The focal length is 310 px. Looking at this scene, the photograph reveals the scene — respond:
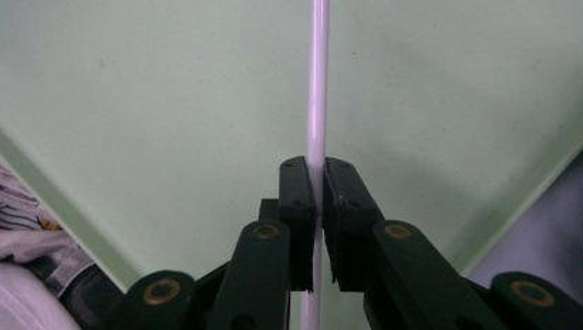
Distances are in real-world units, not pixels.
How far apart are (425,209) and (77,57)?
0.700 feet

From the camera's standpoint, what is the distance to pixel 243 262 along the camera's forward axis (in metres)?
0.061

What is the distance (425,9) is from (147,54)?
0.475 ft

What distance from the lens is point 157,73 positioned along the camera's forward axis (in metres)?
0.170

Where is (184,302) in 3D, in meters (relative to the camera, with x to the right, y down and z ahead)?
(-0.018, 0.024, 0.053)

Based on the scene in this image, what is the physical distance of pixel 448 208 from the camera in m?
0.123

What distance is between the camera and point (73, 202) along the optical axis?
17.9cm

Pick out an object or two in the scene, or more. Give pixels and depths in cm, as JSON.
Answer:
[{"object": "white chopstick", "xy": [319, 80], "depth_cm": 9.2}]

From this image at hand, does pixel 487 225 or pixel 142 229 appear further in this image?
pixel 142 229

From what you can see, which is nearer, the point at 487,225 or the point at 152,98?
the point at 487,225

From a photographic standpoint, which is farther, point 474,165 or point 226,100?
point 226,100

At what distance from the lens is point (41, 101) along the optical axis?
192 mm

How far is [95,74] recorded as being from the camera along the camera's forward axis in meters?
0.182

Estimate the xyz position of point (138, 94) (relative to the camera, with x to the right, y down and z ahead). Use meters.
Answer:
(-0.086, -0.040, 0.172)

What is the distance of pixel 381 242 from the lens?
6.7 centimetres

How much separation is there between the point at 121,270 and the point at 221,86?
113 mm

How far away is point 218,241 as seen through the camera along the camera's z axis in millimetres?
151

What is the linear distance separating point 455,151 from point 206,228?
0.118m
